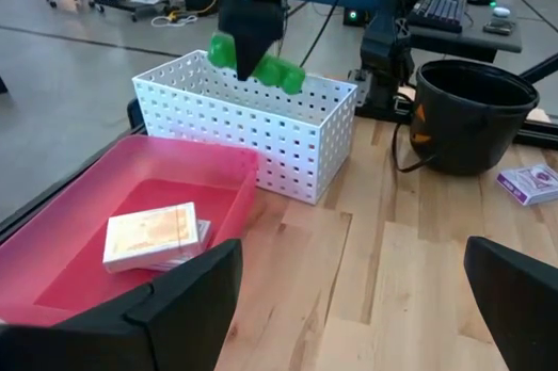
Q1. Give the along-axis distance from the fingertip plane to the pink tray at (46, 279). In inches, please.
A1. That'd be 8.0 inches.

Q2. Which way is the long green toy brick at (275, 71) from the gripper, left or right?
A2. Left!

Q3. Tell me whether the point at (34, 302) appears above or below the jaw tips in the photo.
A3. The point at (34, 302) appears below the jaw tips in the photo.

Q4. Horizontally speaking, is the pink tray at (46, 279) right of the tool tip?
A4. nope

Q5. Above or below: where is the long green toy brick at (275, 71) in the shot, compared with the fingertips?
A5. In the shot, the long green toy brick at (275, 71) is above the fingertips.

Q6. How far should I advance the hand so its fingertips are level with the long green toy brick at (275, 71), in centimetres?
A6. 37.3 centimetres ahead.

